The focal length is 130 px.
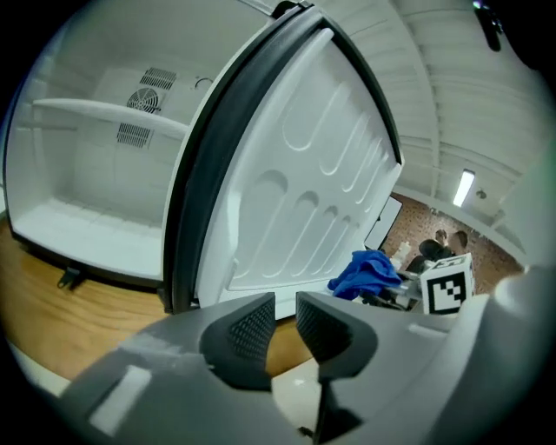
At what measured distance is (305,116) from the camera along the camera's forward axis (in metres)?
0.112

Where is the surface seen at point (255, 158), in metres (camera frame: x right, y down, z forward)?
(-0.021, -0.055, 0.100)

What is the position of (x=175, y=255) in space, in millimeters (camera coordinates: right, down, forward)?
(-109, 31, 111)

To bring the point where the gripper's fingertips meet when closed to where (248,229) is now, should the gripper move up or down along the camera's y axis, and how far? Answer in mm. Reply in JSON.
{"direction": "up", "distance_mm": 50}

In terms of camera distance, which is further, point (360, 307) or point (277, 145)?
point (277, 145)

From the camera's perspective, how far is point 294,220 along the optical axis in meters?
0.172

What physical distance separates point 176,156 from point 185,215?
26.9 centimetres

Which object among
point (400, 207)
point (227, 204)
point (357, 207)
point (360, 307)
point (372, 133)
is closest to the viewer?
point (360, 307)

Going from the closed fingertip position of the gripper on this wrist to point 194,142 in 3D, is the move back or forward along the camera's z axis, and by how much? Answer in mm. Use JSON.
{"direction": "back", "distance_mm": 28}

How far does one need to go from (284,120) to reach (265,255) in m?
0.159

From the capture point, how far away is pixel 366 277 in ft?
0.645

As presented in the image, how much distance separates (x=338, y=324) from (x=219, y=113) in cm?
16.1

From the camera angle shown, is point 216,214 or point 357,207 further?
point 357,207

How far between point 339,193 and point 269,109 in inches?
6.07

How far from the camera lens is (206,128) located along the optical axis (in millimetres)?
81

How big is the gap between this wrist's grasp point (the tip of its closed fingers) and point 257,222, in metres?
0.076

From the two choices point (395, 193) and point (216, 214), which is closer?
point (216, 214)

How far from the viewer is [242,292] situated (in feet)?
0.594

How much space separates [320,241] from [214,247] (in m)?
0.174

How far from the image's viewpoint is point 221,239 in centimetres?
9.9

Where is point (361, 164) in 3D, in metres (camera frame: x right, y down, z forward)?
(0.137, -0.105, 0.192)

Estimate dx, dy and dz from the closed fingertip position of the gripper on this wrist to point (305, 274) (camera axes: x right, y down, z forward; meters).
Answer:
(0.041, 0.045, 0.147)

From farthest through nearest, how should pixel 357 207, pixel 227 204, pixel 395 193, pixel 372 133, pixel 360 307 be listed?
1. pixel 395 193
2. pixel 357 207
3. pixel 372 133
4. pixel 227 204
5. pixel 360 307

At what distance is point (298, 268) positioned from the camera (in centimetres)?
23.4

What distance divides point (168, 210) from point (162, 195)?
26.8 cm

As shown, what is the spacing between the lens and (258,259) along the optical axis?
0.564ft

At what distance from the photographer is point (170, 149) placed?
22.8cm
